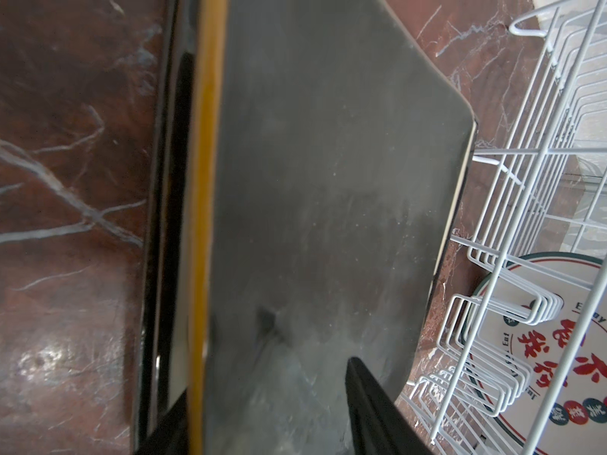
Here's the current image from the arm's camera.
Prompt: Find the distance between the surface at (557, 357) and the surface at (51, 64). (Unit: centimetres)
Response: Around 45 cm

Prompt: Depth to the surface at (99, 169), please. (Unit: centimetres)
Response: Around 9 cm

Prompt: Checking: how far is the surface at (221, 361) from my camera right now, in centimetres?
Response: Around 11 cm

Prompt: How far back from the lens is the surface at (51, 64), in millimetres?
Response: Around 78 mm

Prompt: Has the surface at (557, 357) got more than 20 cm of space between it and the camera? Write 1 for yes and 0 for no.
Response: 1

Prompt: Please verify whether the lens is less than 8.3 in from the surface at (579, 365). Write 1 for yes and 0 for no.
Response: 0

